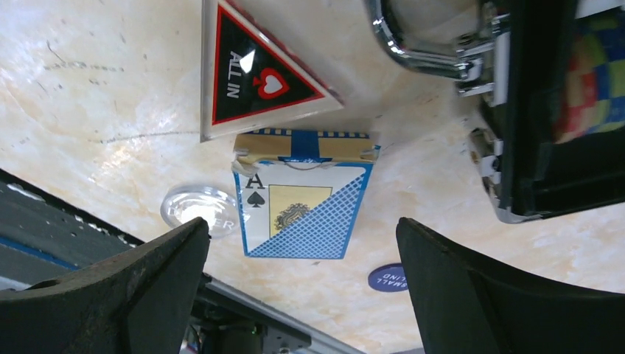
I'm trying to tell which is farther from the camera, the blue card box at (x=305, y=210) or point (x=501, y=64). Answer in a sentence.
Of the blue card box at (x=305, y=210) and point (x=501, y=64), the one farther from the camera is the blue card box at (x=305, y=210).
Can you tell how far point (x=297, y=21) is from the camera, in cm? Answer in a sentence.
Point (x=297, y=21) sits 12.0 centimeters from the camera.
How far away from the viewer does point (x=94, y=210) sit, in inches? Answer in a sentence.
The range from the camera to point (x=94, y=210) is 8.0 inches.
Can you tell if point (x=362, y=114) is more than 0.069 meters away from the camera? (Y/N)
Y
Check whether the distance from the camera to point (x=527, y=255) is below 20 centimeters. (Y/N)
N
